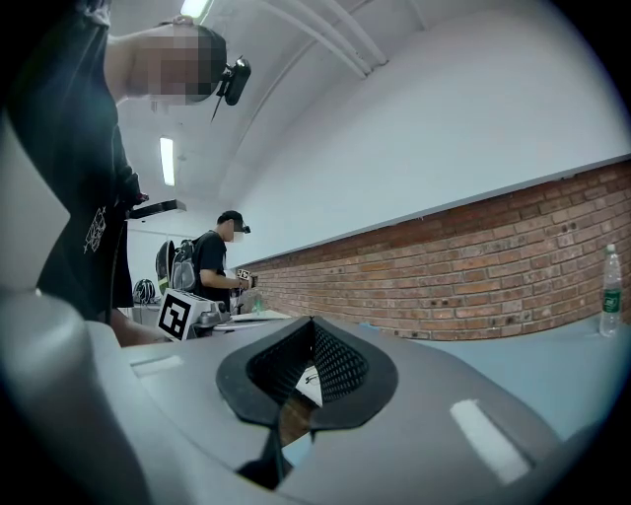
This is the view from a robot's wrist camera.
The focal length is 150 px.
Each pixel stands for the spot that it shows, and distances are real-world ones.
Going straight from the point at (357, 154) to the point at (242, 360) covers 111 centimetres.
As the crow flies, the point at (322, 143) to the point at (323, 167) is 26 centimetres.
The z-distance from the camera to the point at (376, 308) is 85 centimetres.
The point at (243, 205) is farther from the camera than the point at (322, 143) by 160 centimetres.
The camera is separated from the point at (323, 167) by 110 centimetres.
